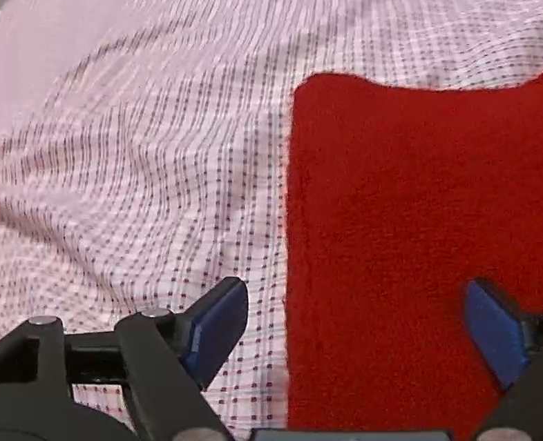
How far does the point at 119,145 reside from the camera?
31.5cm

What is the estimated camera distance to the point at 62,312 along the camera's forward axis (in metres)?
0.232

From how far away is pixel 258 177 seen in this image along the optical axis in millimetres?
265

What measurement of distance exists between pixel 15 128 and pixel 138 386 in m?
0.361

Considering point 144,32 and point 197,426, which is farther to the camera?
point 144,32

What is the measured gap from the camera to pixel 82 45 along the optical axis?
0.495 m

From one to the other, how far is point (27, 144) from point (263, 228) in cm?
21.9

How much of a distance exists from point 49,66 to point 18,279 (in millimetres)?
294

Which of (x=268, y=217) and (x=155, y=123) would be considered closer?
(x=268, y=217)

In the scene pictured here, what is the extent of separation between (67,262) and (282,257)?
12.1 cm

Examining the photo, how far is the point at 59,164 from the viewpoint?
0.323m

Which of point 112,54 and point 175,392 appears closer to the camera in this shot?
point 175,392

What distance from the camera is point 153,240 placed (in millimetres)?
254

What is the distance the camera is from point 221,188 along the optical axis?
26.0 centimetres

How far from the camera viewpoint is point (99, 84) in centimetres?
39.7

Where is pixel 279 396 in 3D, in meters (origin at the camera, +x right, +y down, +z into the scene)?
(0.001, 0.063, 0.179)

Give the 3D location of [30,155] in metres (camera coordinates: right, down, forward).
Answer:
(-0.170, -0.041, 0.333)

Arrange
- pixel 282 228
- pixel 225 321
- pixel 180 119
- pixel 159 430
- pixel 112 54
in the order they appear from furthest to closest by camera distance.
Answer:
pixel 112 54, pixel 180 119, pixel 282 228, pixel 225 321, pixel 159 430

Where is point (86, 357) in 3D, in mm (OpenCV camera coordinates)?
(-38, 28, 98)

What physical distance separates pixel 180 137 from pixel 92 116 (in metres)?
0.095

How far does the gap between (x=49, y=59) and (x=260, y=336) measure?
42.9 cm

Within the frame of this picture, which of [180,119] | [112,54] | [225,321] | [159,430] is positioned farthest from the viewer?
[112,54]

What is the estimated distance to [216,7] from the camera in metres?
0.475
